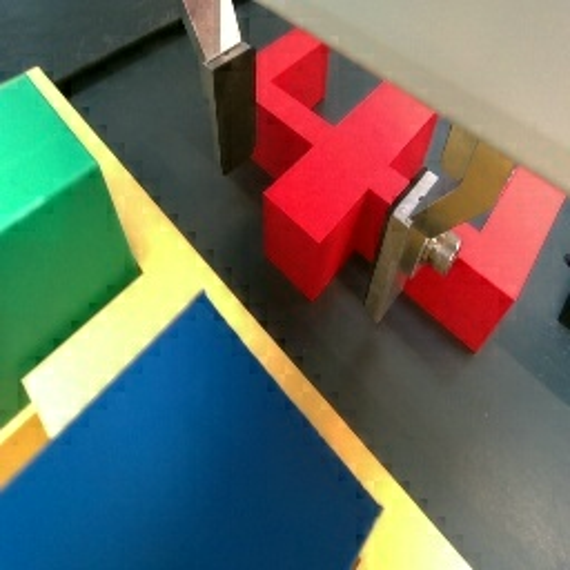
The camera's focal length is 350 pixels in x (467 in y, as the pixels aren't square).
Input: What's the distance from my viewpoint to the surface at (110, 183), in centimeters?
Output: It's 11.0 centimeters away.
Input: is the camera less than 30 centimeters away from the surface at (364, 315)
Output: Yes.
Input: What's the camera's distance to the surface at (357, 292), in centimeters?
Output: I'd say 15.9 centimeters.
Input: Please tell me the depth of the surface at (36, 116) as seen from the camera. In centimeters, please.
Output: I'd say 7.9 centimeters.
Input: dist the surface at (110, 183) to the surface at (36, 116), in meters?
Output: 0.031 meters
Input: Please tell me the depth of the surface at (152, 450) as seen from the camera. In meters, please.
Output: It's roughly 0.046 meters from the lens.
